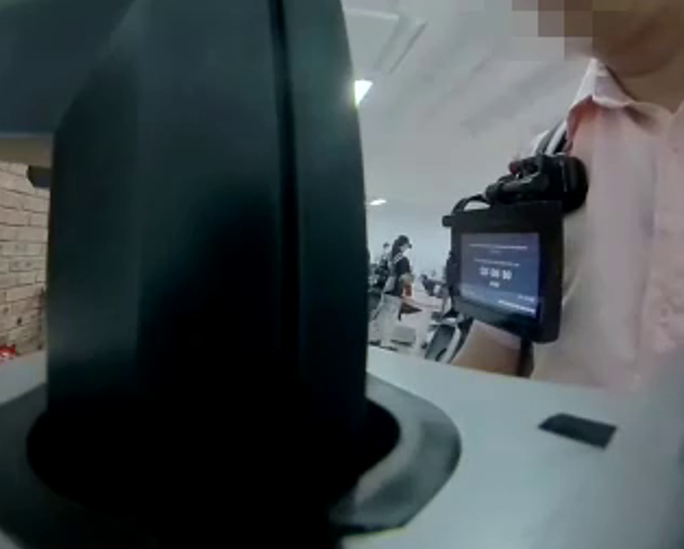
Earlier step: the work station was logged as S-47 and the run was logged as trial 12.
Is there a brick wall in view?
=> Yes, at the left edge.
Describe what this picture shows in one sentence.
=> A large dark object fills the left side above a pale surface, while a person in a light pink shirt with a device with a lit screen at their chest is on the right, and other people are in a bright room behind.
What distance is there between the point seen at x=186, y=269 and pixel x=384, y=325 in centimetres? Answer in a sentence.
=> The straight-line distance between the point seen at x=186, y=269 and pixel x=384, y=325 is 490.3 centimetres.
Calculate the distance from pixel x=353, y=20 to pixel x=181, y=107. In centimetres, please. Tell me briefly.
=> Straight-line distance, pixel x=353, y=20 to pixel x=181, y=107: 268.1 centimetres.
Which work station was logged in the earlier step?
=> Station S-47
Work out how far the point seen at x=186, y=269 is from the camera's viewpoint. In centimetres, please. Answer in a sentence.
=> The z-distance from the camera to the point seen at x=186, y=269 is 5.8 centimetres.
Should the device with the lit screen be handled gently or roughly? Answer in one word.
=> Gently
